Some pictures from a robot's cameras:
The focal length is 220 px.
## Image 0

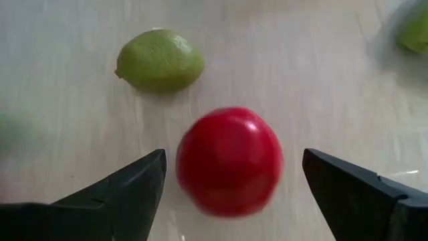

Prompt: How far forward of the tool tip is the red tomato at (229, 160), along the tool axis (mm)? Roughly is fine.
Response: 8 mm

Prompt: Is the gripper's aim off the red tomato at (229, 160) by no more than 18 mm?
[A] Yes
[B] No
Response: A

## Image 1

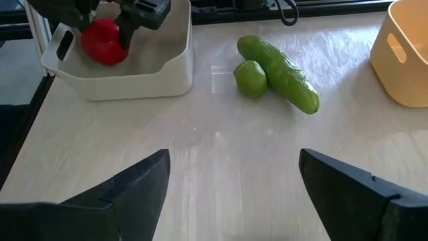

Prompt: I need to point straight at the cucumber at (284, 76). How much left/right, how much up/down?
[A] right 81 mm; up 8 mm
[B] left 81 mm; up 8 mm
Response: A

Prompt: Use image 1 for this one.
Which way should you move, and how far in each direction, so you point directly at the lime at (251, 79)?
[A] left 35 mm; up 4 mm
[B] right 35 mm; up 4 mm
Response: B

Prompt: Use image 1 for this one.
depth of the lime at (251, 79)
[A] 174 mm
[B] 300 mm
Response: B

